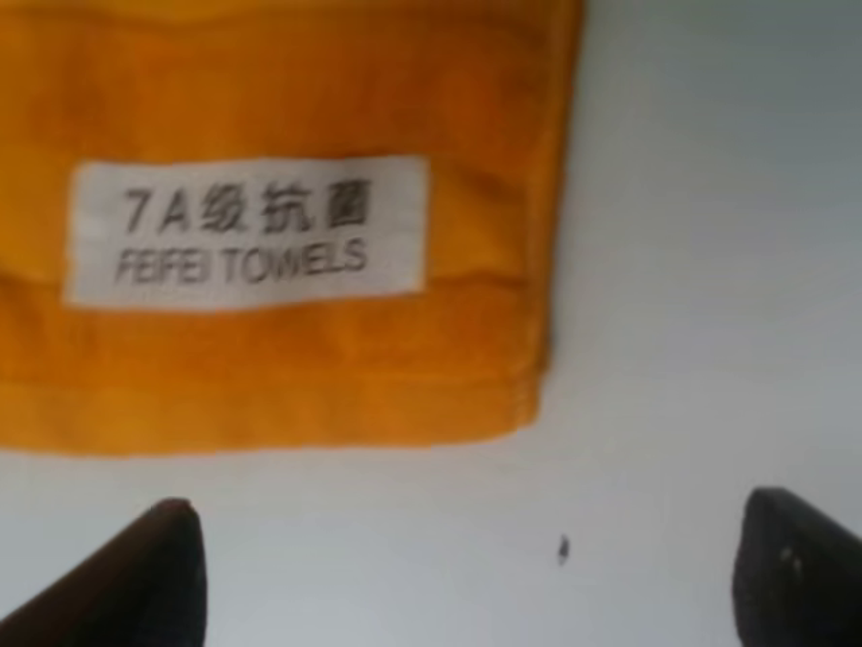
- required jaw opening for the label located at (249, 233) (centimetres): 3.4
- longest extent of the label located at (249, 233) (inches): 3.2
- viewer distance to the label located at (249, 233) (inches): 7.3
